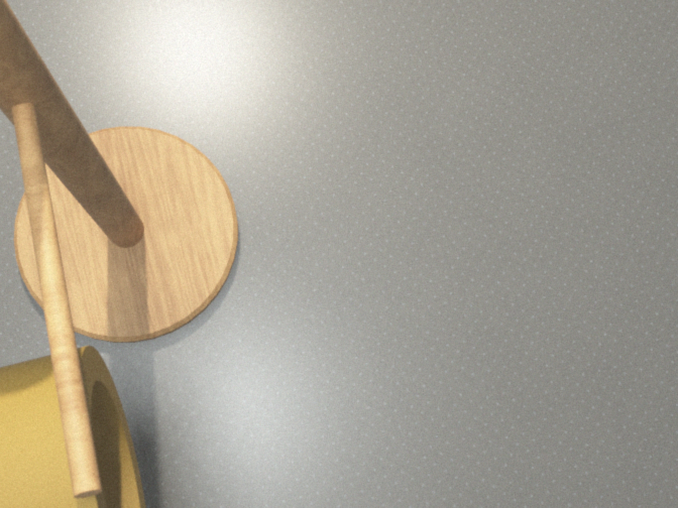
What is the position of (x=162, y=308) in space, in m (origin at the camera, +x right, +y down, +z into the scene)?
(-0.123, 0.039, 0.594)

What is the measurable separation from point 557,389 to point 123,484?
34.8 cm

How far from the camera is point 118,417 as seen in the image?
37.8cm

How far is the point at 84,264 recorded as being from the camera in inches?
23.48

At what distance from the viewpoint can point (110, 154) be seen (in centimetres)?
61.4

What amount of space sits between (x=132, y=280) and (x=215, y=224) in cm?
7.1

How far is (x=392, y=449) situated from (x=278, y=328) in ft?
0.384

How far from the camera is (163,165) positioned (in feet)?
2.020

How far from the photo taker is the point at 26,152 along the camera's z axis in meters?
0.330

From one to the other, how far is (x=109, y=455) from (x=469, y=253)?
13.18 inches

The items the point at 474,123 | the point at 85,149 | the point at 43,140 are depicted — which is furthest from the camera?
the point at 474,123

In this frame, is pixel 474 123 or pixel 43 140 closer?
pixel 43 140

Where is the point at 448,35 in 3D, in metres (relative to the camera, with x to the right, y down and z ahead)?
(0.085, -0.170, 0.669)

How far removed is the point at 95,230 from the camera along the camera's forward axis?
0.602 meters

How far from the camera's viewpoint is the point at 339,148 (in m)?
0.643

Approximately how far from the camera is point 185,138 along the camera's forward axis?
63.6cm

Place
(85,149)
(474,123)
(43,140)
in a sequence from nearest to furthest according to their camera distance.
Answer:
1. (43,140)
2. (85,149)
3. (474,123)

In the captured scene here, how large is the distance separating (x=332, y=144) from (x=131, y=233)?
0.548ft

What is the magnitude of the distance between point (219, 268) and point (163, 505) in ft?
0.548

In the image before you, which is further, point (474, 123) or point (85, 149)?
point (474, 123)

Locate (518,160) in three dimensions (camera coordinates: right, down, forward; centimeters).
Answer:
(13.6, -7.1, 65.2)

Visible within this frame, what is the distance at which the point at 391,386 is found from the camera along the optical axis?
0.609 meters
